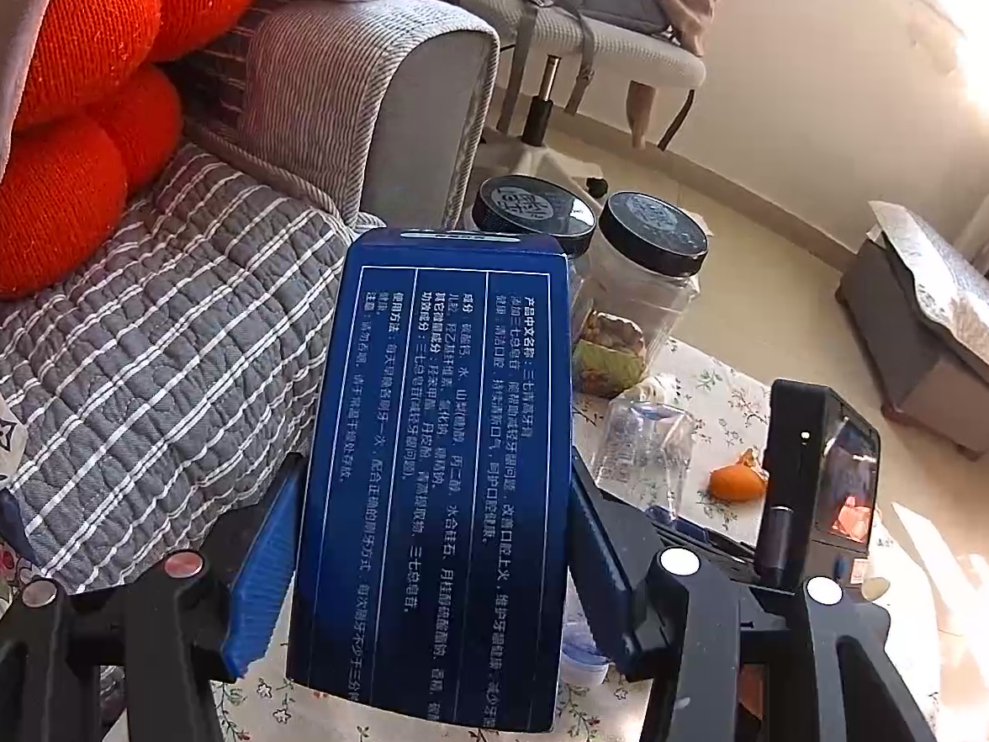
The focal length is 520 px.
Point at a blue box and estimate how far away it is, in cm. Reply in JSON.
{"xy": [433, 477], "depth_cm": 10.3}
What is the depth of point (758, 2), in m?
1.108
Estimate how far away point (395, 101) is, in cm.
33.0
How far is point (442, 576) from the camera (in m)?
0.095
